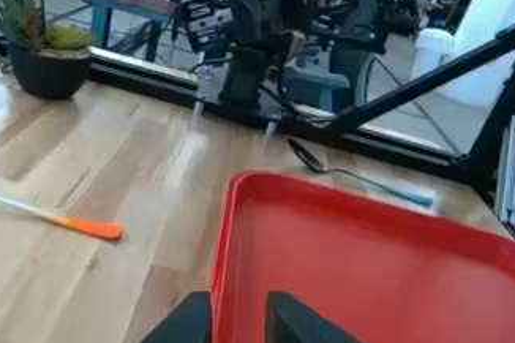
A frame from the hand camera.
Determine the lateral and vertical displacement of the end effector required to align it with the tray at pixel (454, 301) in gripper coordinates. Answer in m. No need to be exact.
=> It's 0.21m right and 0.16m down in the gripper's frame.
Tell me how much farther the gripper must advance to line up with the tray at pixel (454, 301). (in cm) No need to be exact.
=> It's 30cm.
